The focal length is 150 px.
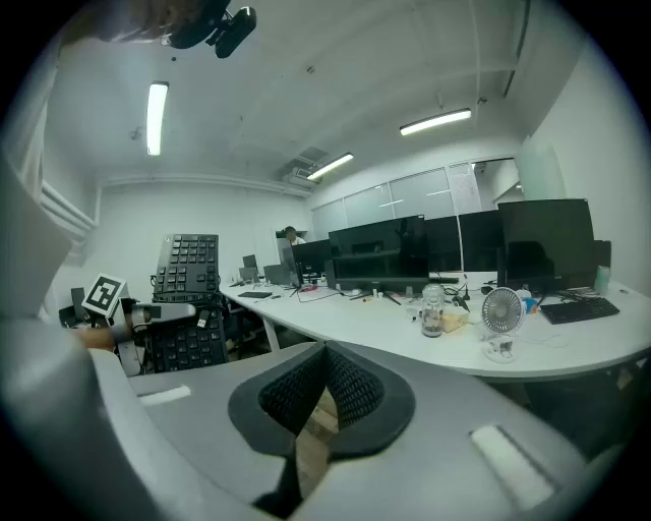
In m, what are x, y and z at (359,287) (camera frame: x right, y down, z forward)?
(0.256, 0.177, 1.139)

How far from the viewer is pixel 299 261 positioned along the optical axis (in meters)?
1.863

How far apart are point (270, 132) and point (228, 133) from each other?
0.825 metres

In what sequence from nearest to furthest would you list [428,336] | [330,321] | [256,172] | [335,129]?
[428,336] → [330,321] → [335,129] → [256,172]

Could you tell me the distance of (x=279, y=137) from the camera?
8.790ft

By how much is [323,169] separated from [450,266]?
3.227 m

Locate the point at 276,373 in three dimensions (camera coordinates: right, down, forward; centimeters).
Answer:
(-2.4, 5.3, 6.3)

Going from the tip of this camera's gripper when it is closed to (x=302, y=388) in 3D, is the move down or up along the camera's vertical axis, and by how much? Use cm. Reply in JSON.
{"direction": "down", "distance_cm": 1.8}

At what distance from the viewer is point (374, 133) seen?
9.825ft

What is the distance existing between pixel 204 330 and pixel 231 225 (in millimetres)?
3687

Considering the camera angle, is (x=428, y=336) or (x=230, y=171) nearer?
(x=428, y=336)

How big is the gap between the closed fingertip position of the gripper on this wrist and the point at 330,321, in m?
0.705

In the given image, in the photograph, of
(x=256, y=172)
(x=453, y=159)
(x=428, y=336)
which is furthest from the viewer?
(x=256, y=172)

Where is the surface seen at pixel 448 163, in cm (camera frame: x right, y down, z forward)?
(242.0, -199.6, 224.2)

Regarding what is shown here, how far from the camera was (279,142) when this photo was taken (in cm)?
284.4

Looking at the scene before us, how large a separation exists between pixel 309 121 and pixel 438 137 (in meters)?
2.666

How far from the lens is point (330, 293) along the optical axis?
125.3 centimetres

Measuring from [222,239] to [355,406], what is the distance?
382.2 centimetres

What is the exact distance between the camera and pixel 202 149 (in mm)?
2184

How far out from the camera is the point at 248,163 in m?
3.200

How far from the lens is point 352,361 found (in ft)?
0.244

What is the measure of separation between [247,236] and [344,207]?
256.3cm

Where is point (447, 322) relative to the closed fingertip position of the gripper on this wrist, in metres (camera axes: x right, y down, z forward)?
(0.446, 0.157, 0.346)

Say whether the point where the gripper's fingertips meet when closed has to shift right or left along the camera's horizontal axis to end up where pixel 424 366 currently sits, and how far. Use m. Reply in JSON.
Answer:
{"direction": "right", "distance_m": 0.058}

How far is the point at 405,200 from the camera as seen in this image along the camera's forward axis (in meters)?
2.985

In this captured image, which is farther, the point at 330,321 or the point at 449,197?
the point at 449,197

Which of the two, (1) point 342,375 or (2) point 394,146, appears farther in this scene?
(2) point 394,146
